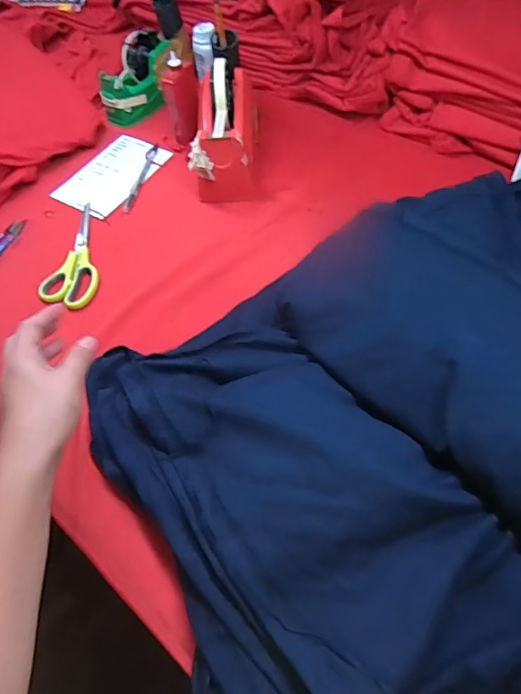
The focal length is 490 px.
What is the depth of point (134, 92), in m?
0.747
